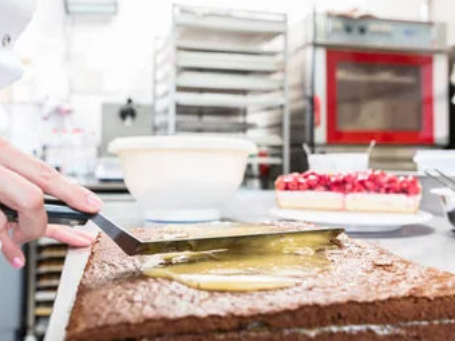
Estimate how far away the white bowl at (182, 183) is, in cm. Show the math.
Endpoints: (108, 150), (257, 147)
True size ≈ 32.0 cm
Size in pixels = √((257 - 108)² + (150 - 147)²) = 149 px
Focal length ≈ 520 px
Depth = focal length × true size / size in pixels = 520 × 32.0 / 149 = 111.7 cm
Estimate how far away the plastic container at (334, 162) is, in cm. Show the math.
Endpoints: (308, 162), (369, 161)
True size ≈ 17.1 cm
Size in pixels = √((369 - 308)² + (162 - 161)²) = 61 px
Depth = focal length × true size / size in pixels = 520 × 17.1 / 61 = 145.8 cm
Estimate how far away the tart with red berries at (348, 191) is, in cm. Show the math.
Endpoints: (275, 187), (421, 193)
True size ≈ 31.5 cm
Size in pixels = √((421 - 275)² + (193 - 187)²) = 146 px
Depth = focal length × true size / size in pixels = 520 × 31.5 / 146 = 112.2 cm
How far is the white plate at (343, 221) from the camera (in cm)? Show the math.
Endpoints: (272, 216), (433, 219)
True size ≈ 32.0 cm
Size in pixels = √((433 - 272)² + (219 - 216)²) = 161 px
Depth = focal length × true size / size in pixels = 520 × 32.0 / 161 = 103.4 cm
